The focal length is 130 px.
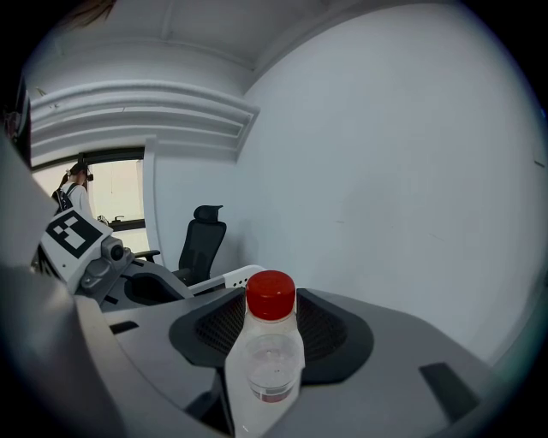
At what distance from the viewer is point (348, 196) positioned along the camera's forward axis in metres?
0.589

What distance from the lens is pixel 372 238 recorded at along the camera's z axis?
1.699ft

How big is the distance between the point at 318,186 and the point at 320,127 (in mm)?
353

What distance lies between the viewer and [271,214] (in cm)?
107.1

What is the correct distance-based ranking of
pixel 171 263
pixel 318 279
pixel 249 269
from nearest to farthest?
pixel 249 269 < pixel 318 279 < pixel 171 263

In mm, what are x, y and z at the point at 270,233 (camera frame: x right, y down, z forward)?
(-24, 89, 1114)

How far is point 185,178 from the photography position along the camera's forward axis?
3.918ft

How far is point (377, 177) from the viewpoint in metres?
0.469

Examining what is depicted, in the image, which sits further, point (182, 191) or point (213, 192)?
point (213, 192)

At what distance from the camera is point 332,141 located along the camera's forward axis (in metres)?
0.597

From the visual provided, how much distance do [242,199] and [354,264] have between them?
1.229 metres

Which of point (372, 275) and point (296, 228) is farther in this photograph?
point (296, 228)

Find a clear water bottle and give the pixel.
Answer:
(266, 359)

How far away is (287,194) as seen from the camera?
907 millimetres

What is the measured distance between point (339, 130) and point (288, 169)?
416 millimetres

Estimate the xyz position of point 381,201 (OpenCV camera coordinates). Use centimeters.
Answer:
(48.0, -9.9, 47.1)

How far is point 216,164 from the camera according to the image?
1356 millimetres

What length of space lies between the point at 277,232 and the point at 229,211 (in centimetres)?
81.7
